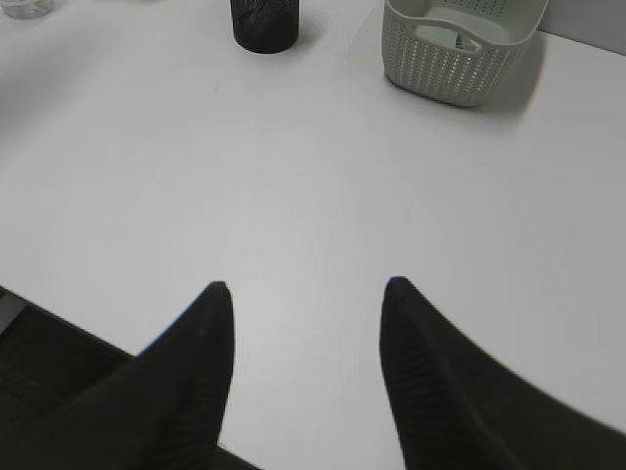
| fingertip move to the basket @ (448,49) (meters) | right 0.139 / up 0.029 / forward 0.380 |
